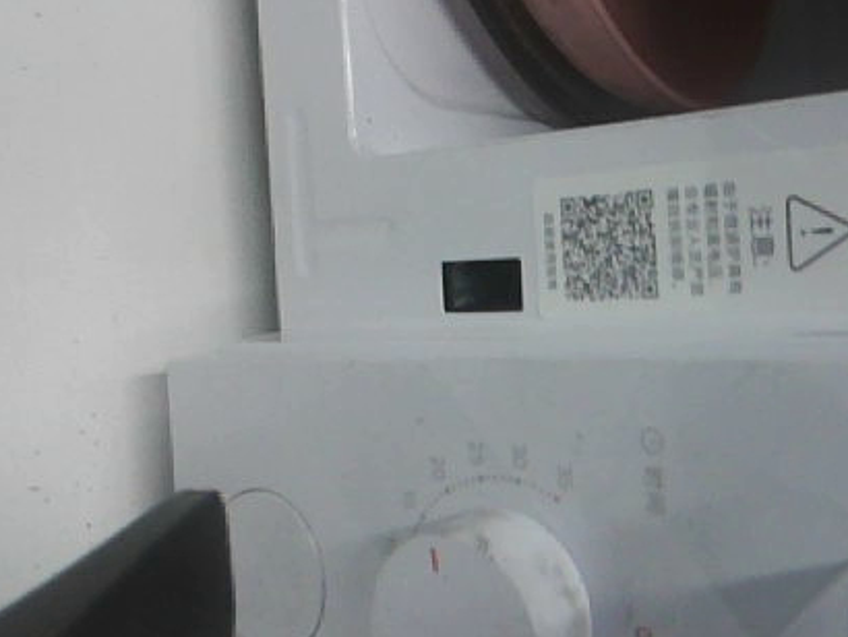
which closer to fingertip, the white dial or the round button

the white dial

